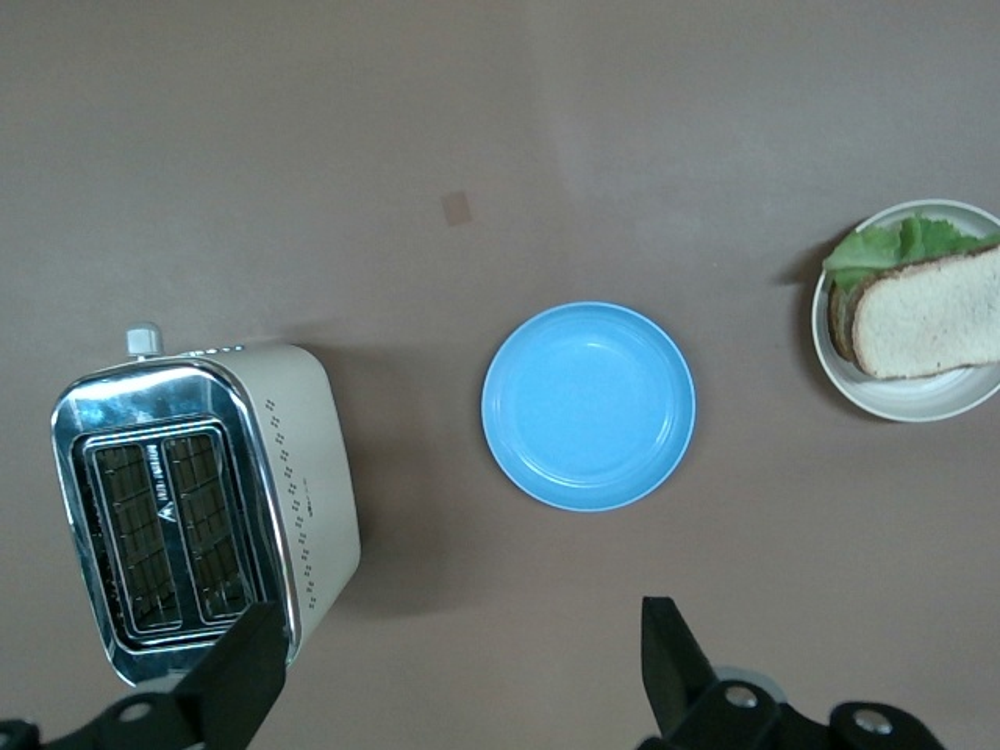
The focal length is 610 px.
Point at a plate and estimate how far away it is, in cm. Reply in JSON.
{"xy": [588, 389], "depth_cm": 58.2}
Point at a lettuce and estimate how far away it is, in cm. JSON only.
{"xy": [869, 250], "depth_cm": 53.0}
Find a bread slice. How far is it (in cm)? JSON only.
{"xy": [922, 319], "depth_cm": 52.2}
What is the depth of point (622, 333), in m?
0.570
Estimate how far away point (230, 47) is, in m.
0.567
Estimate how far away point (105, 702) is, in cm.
65.3
